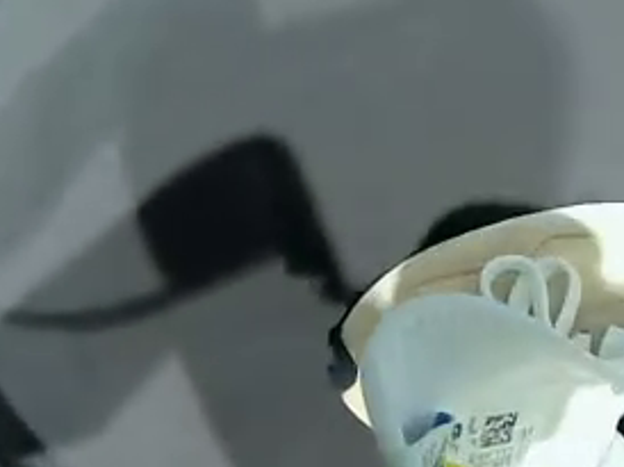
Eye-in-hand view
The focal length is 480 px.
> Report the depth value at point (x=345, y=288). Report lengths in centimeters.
21.7 cm.
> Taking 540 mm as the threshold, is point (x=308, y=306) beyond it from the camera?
No.
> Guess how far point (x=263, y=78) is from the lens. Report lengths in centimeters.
23.1 cm.
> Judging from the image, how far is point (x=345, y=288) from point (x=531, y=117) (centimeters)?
11.2 cm.
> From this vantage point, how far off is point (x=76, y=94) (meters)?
0.281 m.
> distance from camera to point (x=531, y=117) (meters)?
0.187 m.
